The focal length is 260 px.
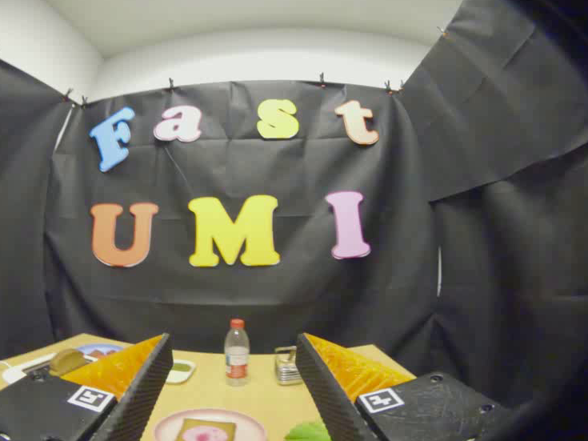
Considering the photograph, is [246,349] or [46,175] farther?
[46,175]

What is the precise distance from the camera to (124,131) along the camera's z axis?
3.133ft

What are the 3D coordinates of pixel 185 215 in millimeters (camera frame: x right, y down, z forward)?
(-429, -23, 959)

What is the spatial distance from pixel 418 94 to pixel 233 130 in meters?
0.980

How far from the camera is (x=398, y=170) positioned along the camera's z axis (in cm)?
111.1

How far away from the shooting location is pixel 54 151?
2.547 feet

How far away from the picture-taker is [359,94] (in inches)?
47.38

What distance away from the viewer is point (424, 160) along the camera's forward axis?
109.9 centimetres

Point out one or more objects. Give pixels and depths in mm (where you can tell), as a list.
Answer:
- pink plate (210, 436)
- small white dish (180, 370): 553 mm
- bread loaf (67, 360): 242 mm
- wooden table (206, 390): 490 mm
- clear water bottle (236, 352)
- metal toaster (287, 365): 585 mm

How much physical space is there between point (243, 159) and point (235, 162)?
38mm

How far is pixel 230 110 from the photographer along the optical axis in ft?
3.524

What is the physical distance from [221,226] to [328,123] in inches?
28.89

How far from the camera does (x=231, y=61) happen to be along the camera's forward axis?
1.266 m

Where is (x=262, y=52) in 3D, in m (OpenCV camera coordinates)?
(-0.132, -1.232, 1.300)

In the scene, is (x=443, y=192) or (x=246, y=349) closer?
(x=246, y=349)

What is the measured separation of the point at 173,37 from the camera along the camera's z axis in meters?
1.332

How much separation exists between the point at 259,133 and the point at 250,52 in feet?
2.717
